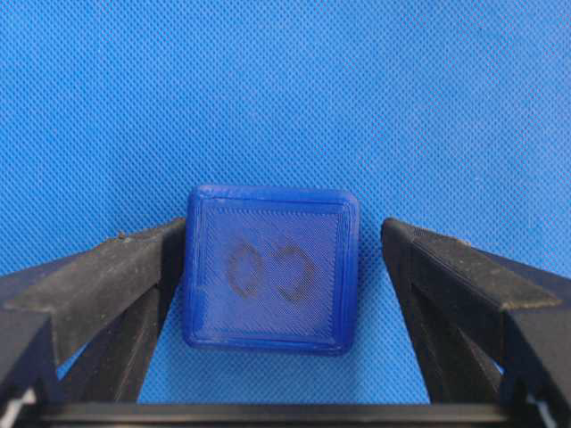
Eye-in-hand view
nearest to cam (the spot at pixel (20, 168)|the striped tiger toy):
Can't see any striped tiger toy
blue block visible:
Yes
